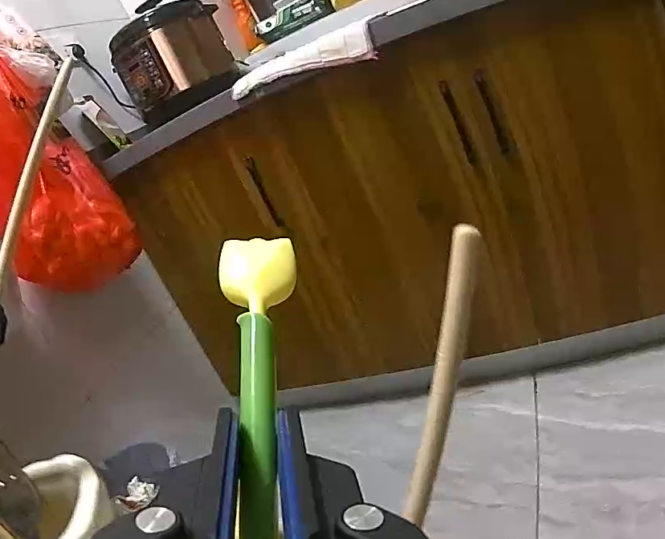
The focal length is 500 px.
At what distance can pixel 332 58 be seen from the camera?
787mm

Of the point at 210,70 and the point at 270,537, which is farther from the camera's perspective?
the point at 210,70

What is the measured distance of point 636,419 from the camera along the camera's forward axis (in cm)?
79.6

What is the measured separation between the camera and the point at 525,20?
0.704m

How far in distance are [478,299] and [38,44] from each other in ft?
3.371

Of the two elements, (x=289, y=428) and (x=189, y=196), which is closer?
(x=289, y=428)

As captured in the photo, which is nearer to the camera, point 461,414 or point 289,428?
point 289,428

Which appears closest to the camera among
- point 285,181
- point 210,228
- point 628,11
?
point 628,11

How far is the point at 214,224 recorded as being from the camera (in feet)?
3.430

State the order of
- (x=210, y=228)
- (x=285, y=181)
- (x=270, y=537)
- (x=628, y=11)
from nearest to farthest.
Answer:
(x=270, y=537)
(x=628, y=11)
(x=285, y=181)
(x=210, y=228)

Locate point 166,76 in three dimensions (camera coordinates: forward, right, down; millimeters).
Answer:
(996, -353, -437)

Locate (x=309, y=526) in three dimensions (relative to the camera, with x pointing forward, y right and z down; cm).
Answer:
(7.6, -0.3, 4.4)

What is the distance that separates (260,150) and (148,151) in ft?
0.822

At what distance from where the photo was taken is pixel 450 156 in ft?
2.795

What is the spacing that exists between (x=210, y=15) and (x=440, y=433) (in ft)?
3.899

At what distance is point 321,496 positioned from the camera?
86mm

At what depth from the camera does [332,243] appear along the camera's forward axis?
99.5 cm

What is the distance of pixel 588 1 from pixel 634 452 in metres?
0.776

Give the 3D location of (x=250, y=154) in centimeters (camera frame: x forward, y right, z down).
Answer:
(94.4, -15.5, -22.8)

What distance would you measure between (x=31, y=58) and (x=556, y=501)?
125.5 cm

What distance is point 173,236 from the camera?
1.085 m

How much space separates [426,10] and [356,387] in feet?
2.750

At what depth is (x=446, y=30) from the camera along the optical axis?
0.749 meters
